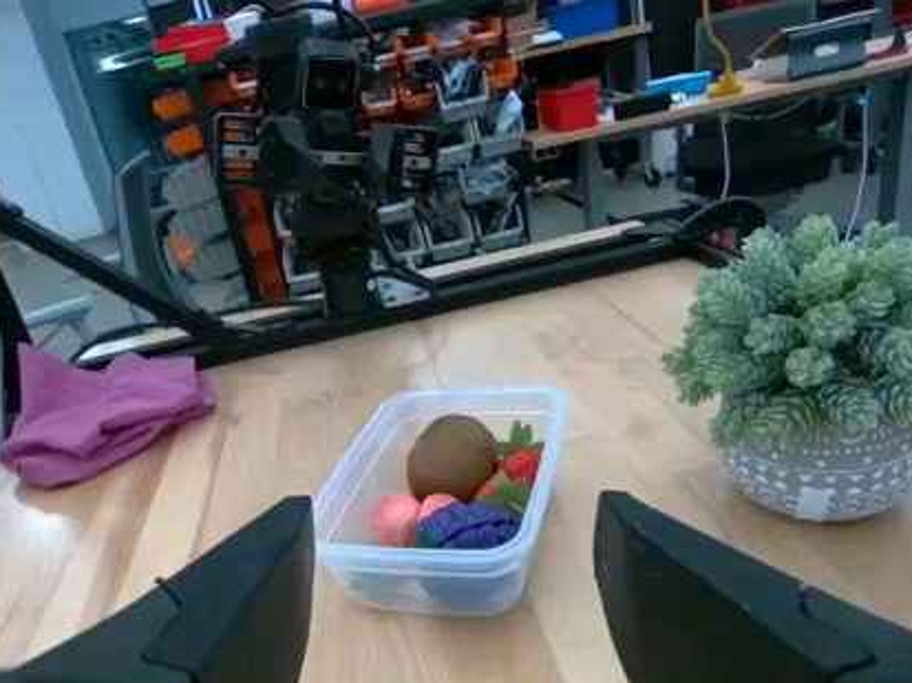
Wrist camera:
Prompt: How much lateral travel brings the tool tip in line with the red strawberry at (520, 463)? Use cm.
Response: Right by 7.0 centimeters

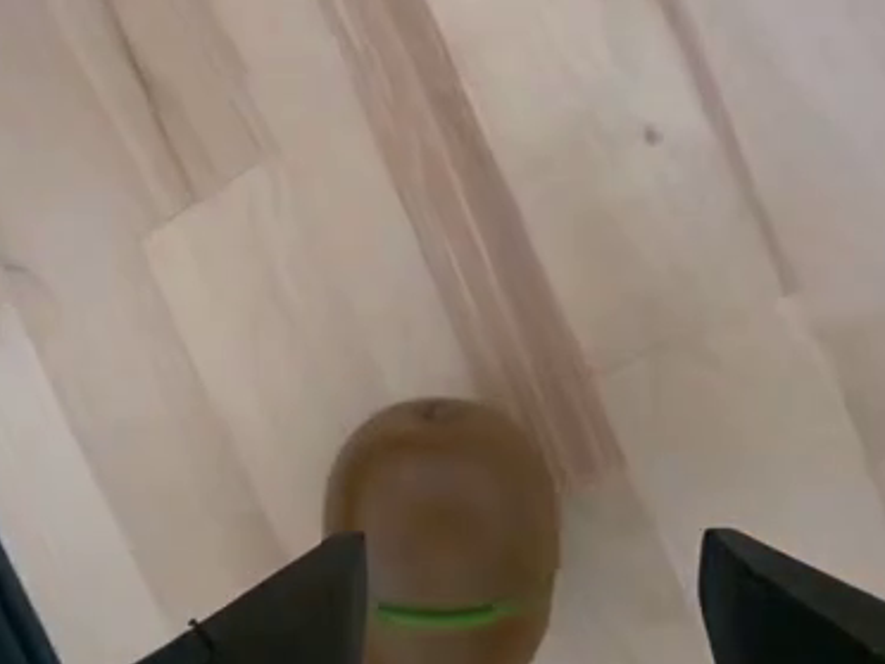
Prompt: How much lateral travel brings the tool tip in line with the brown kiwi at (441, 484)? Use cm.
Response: Left by 1.4 centimeters

